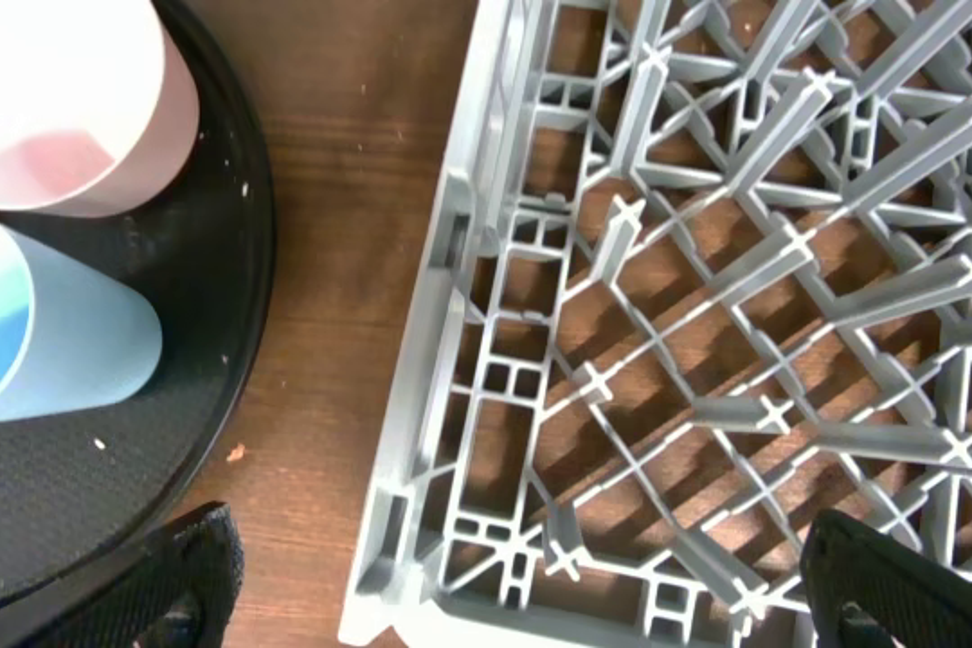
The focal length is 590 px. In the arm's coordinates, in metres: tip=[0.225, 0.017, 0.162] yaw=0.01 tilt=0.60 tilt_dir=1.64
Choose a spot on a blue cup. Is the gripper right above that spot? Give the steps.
Blue cup: at (53, 332)
Where the gripper would land: (530, 466)
Gap right in the picture ≈ -0.166 m
Gap up in the picture ≈ 0.049 m
Picture right, in the arm's axes = (cos(yaw), sin(yaw)) = (cos(0.01), sin(0.01)) = (1.000, 0.010)
Picture up, in the arm's axes = (-sin(yaw), cos(yaw)) = (-0.010, 1.000)
Move = gap right · picture right + gap up · picture up = -0.166 · (1.000, 0.010) + 0.049 · (-0.010, 1.000) = (-0.166, 0.047) m
Goal = tip + move = (0.225, 0.017) + (-0.166, 0.047) = (0.059, 0.064) m
Distance to move = √((-0.166)² + 0.047²) = 0.173 m
Lined up (within 0.02 m)? 0.173 ≥ 0.02, so no
